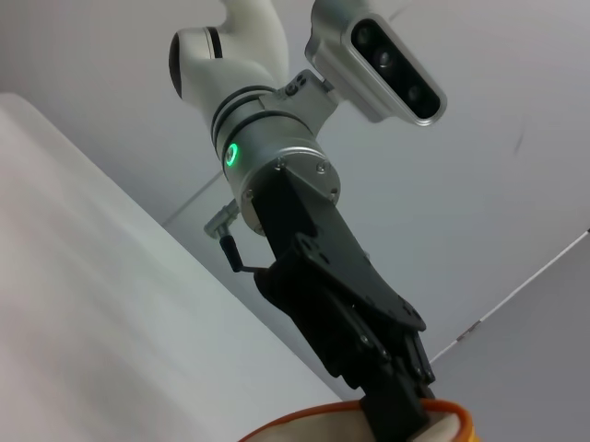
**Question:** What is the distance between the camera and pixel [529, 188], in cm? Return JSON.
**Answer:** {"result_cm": 80.4}

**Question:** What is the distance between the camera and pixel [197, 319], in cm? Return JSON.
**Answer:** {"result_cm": 60.4}

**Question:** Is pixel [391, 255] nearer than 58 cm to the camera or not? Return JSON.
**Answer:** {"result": false}

